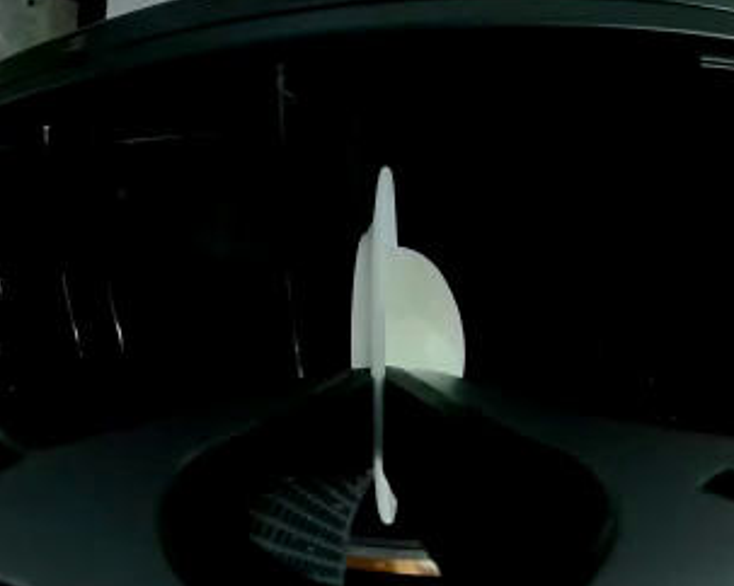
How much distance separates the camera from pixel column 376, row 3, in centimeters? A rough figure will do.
That's 12 centimeters.
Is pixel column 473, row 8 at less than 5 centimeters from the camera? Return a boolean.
False
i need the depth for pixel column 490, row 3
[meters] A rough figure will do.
It's 0.11 meters away.
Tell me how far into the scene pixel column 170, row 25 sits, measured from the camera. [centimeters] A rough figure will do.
It's roughly 13 centimeters from the lens.
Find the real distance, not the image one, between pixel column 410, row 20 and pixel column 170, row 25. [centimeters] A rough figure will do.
About 12 centimeters.
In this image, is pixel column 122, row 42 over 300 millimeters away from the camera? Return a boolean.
False
